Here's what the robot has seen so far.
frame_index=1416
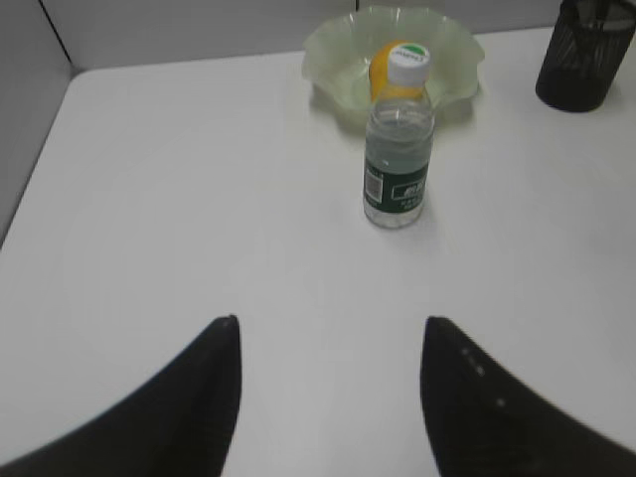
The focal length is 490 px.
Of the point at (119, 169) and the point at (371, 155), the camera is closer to the point at (371, 155).
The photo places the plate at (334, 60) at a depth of 62.2 centimeters.
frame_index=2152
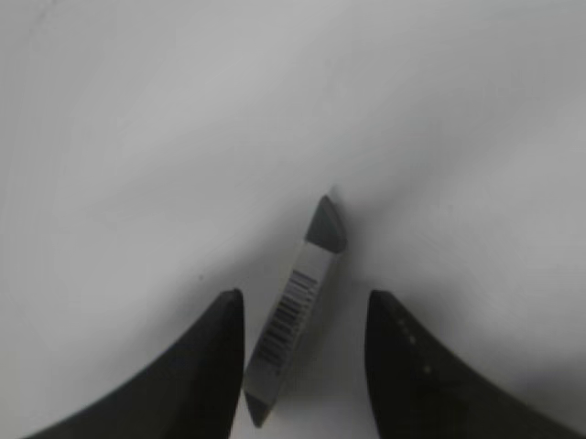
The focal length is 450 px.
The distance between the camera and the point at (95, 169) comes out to 15.3 centimeters.
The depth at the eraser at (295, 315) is 12.2 centimeters.
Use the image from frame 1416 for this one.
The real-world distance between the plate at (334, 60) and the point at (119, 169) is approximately 29.2 centimeters.
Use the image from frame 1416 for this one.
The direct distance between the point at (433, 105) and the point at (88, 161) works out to 39.3 centimeters.
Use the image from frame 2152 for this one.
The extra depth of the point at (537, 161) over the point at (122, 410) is 5.4 centimeters.
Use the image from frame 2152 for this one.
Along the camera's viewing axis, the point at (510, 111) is 12.4 centimeters out.
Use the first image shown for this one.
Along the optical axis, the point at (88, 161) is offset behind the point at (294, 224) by 7.4 centimeters.
